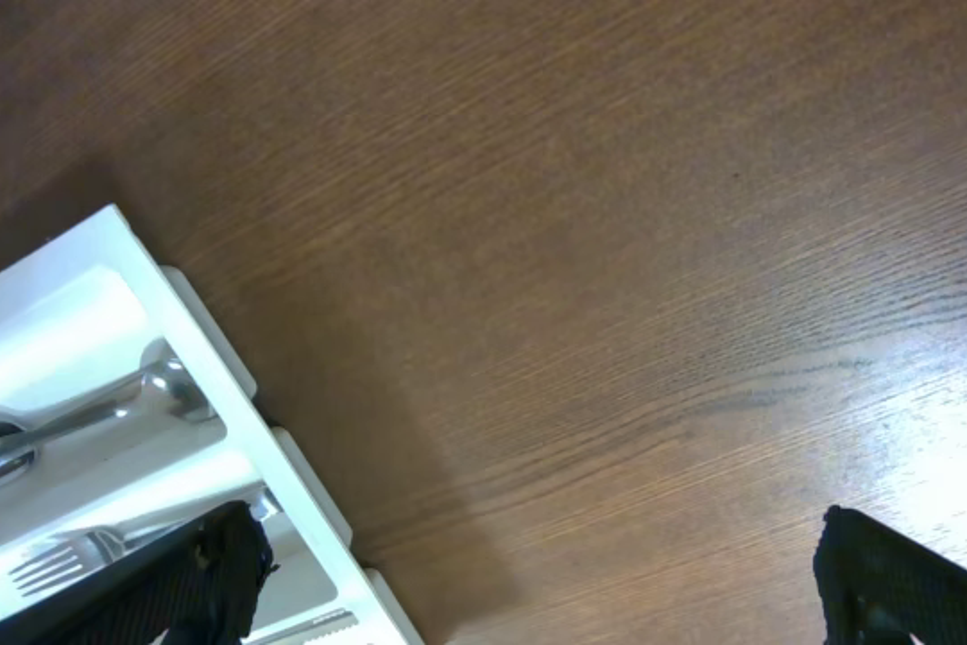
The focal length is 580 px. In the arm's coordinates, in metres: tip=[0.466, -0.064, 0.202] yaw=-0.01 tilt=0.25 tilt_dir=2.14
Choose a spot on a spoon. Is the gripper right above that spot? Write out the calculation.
Spoon: pixel (158, 391)
Spot straight below the gripper: (596, 299)
Gap right in the picture ≈ -0.260 m
Gap up in the picture ≈ -0.064 m
Picture right, in the arm's axes = (cos(yaw), sin(yaw)) = (cos(-0.01), sin(-0.01)) = (1.000, -0.010)
Picture up, in the arm's axes = (-sin(yaw), cos(yaw)) = (0.010, 1.000)
Move = gap right * picture right + gap up * picture up = -0.260 * (1.000, -0.010) + (-0.064) * (0.010, 1.000) = (-0.261, -0.061) m
New position = tip + move = (0.466, -0.064) + (-0.261, -0.061) = (0.205, -0.125) m
Length of the move = sqrt((-0.261)^2 + (-0.061)^2) = 0.268 m
Lined up (within 0.02 m)? 0.268 >= 0.02, so no
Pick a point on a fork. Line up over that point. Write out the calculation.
Fork: pixel (90, 547)
Spot straight below the gripper: (596, 299)
Gap right in the picture ≈ -0.329 m
Gap up in the picture ≈ -0.176 m
Picture right, in the arm's axes = (cos(yaw), sin(yaw)) = (cos(-0.01), sin(-0.01)) = (1.000, -0.010)
Picture up, in the arm's axes = (-sin(yaw), cos(yaw)) = (0.010, 1.000)
Move = gap right * picture right + gap up * picture up = -0.329 * (1.000, -0.010) + (-0.176) * (0.010, 1.000) = (-0.331, -0.173) m
New position = tip + move = (0.466, -0.064) + (-0.331, -0.173) = (0.135, -0.237) m
Length of the move = sqrt((-0.331)^2 + (-0.173)^2) = 0.373 m
Lined up before the move (within 0.02 m)? 0.373 >= 0.02, so no
